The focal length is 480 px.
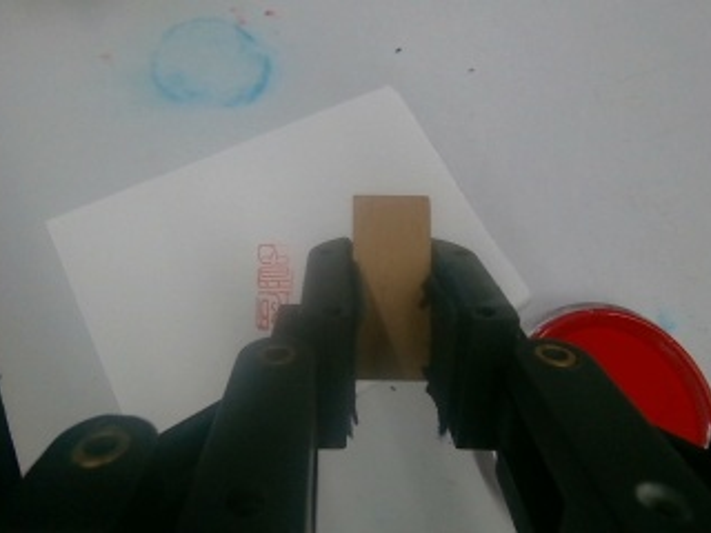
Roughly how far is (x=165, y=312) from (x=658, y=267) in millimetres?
192

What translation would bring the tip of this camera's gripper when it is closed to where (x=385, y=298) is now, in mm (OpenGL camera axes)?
(-1, 0, 18)

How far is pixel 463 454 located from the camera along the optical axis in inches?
6.50

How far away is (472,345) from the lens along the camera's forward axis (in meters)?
0.076

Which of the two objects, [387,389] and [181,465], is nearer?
[181,465]

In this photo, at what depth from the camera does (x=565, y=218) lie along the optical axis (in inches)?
7.80

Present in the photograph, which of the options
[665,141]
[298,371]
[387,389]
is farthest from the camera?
[665,141]

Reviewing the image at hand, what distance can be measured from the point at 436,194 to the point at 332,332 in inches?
5.09

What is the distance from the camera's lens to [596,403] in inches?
2.46

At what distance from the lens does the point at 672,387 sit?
0.170 meters

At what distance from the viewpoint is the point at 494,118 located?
0.208 m

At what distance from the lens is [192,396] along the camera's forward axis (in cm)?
15.9

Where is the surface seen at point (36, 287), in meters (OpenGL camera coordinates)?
(-0.110, -0.007, -0.163)

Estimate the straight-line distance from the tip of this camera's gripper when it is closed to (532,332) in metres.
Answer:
0.079

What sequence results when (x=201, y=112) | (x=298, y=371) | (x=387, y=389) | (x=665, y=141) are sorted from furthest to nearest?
(x=665, y=141) > (x=201, y=112) > (x=387, y=389) > (x=298, y=371)

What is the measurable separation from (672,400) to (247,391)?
6.50 inches

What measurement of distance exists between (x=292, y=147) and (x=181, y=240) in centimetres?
5.6

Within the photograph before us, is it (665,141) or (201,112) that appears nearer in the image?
(201,112)

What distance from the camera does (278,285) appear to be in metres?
0.174

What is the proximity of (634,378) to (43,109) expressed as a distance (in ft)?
0.787

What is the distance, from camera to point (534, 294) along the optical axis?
0.186 meters

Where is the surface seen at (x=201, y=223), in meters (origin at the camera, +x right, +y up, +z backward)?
(-0.057, 0.016, -0.178)

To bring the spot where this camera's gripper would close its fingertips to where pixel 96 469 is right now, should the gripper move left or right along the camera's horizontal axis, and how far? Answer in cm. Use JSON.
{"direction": "left", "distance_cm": 3.7}

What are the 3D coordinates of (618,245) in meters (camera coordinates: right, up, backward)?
(0.107, 0.009, -0.198)

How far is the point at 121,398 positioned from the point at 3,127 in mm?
113

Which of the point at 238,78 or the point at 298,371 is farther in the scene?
the point at 238,78

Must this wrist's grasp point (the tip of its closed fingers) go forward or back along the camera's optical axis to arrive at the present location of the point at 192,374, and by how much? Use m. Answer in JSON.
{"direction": "forward", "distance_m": 0.049}
